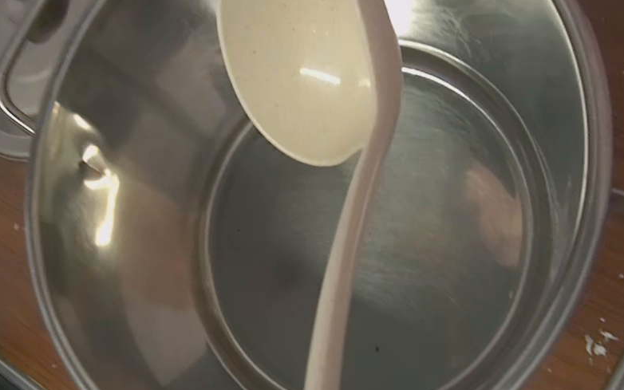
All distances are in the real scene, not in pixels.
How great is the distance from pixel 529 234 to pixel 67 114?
0.922 feet

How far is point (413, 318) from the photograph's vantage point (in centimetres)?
35.4

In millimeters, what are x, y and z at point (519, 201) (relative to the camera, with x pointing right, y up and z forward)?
(131, -6, 350)

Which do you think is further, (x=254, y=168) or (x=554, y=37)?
(x=254, y=168)

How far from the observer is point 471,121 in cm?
36.8

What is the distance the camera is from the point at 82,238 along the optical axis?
0.302 meters

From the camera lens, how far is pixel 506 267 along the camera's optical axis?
0.345 meters

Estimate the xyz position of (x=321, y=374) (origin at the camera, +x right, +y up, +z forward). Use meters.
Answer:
(0.002, -0.034, 0.104)

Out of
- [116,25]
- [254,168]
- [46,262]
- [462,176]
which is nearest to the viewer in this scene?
[46,262]

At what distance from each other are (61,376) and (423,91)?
37.2 cm

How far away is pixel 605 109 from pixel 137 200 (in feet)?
0.876

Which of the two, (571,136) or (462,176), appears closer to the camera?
(571,136)

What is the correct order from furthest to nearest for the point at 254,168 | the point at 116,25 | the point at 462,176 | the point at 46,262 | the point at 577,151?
1. the point at 254,168
2. the point at 462,176
3. the point at 116,25
4. the point at 46,262
5. the point at 577,151

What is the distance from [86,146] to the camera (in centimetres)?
30.5

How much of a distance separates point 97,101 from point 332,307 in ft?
0.784

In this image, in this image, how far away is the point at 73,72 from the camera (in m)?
0.285

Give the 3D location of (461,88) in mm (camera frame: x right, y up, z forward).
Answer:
(96, 62, 366)

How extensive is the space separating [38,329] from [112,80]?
0.892ft

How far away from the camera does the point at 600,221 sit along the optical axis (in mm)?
189

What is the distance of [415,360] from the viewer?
0.346m

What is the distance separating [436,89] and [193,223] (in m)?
0.193

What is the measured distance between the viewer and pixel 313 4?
0.195 m

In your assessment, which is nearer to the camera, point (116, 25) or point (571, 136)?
point (571, 136)
